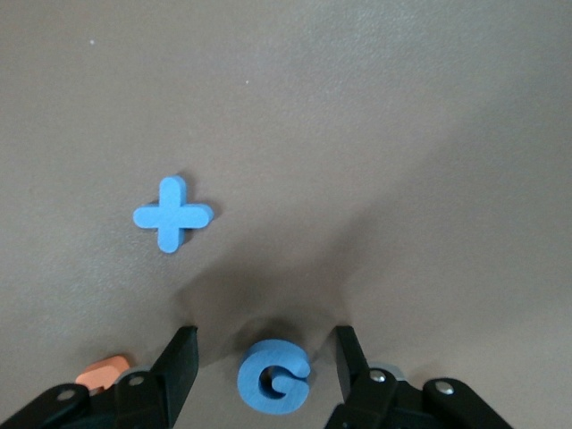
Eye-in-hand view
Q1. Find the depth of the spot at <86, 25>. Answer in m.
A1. 0.132 metres

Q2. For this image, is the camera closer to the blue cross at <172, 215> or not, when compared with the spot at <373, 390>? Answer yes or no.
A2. No

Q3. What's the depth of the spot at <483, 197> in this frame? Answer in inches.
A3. 5.5 inches

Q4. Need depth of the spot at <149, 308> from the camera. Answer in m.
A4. 0.150 metres

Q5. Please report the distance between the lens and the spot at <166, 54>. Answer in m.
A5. 0.133 metres

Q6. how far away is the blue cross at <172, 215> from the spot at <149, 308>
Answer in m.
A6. 0.046 metres

